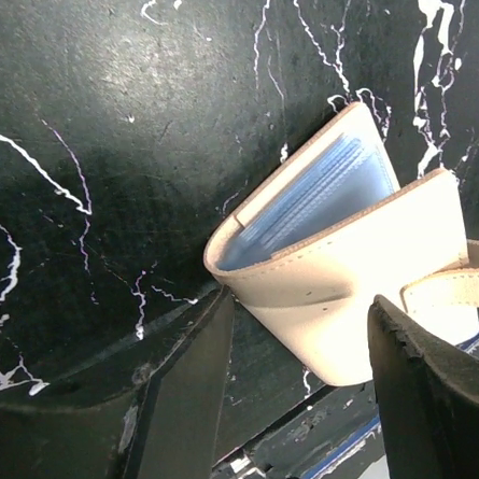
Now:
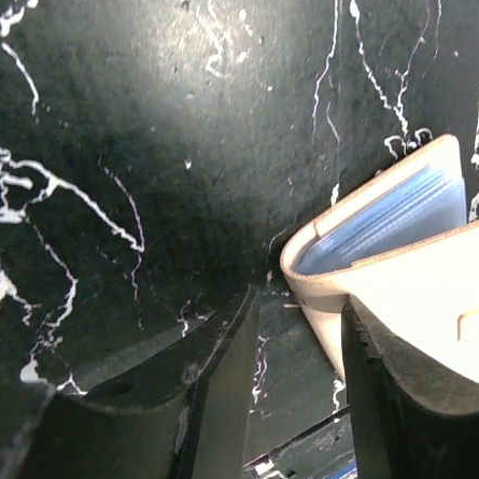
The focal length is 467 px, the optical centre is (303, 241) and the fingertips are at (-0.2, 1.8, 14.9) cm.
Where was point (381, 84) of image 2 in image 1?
[319, 39]
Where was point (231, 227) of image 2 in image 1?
[182, 189]
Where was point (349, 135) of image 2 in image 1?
[292, 91]
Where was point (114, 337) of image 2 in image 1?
[66, 313]
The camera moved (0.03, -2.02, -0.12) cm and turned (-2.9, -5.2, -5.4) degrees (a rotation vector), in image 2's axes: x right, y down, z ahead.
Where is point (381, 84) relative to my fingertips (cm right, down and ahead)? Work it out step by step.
Same point in image 1: (319, 39)
Lens distortion: small
With the camera's turn undone = (319, 39) rotated by (2.9, 5.2, 5.4) degrees = (383, 13)
Shift in y = 13 − 84 = -71 px
Pixels from centre = 13 − 241 = -228 px
Depth = (focal length × move down − pixels from centre × move ahead) / shift = (467 × (-2.02) − (-228) × (-0.12)) / (-71) = (-943.34 − 27.36) / (-71) = -970.7 / (-71) = 13.7 cm
Right of the camera = (x − centre x) × depth / focal length = (381 − 303) × 13.7 / 467 = 2.3 cm
Down from the camera = (y − centre y) × depth / focal length = (84 − 241) × 13.7 / 467 = -4.6 cm
From the fingertips = (right, down, depth) − fingertips = (2.3, -4.6, 13.7) − (-0.2, 1.8, 14.9) = (2.5, -6.4, -1.2) cm
Between the fingers? no
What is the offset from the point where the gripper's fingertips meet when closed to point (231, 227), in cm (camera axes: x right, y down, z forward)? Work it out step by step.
Same point in image 1: (182, 189)
Lens distortion: small
With the camera's turn undone = (182, 189) rotated by (2.9, 5.2, 5.4) degrees = (232, 157)
Shift in y = 157 − 227 = -70 px
Pixels from centre = 157 − 241 = -84 px
Depth = (focal length × move down − pixels from centre × move ahead) / shift = (467 × (-2.02) − (-84) × (-0.12)) / (-70) = (-943.34 − 10.08) / (-70) = -953.42 / (-70) = 13.6 cm
Right of the camera = (x − centre x) × depth / focal length = (231 − 303) × 13.6 / 467 = -2.1 cm
Down from the camera = (y − centre y) × depth / focal length = (227 − 241) × 13.6 / 467 = -0.4 cm
From the fingertips = (right, down, depth) − fingertips = (-2.1, -0.4, 13.6) − (-0.2, 1.8, 14.9) = (-1.9, -2.2, -1.3) cm
Between the fingers? no
